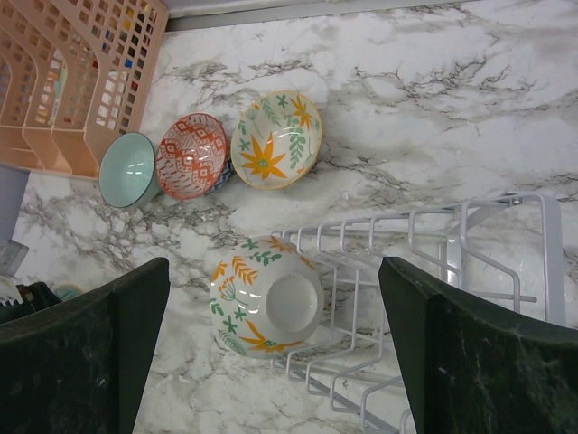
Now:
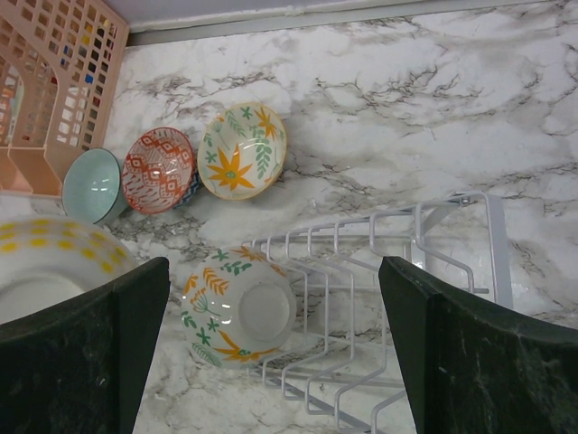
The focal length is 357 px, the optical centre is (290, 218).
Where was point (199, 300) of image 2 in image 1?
[227, 288]
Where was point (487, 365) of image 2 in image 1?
on the gripper
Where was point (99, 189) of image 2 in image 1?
[134, 172]
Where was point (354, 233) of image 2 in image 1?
[387, 229]
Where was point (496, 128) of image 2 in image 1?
[548, 125]
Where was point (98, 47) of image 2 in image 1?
[138, 32]
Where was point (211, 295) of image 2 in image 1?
[240, 284]
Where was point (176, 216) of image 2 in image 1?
[207, 203]
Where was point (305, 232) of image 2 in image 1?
[338, 226]
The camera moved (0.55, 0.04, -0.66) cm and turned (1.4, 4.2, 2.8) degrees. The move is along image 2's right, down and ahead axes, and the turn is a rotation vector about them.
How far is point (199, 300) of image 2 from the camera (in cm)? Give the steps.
Same point in image 1: (227, 288)
Lens distortion: small
With the camera's turn undone = (227, 288) rotated by (-1.4, -4.2, -2.8) degrees = (203, 302)
Parallax in x = 203 - 199 = 4 px, too small to triangulate
Depth by eye ~ 32.0 cm
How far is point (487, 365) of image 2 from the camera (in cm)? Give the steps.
Same point in image 1: it moves with the camera, so can't triangulate
Depth by eye ~ 7.0 cm
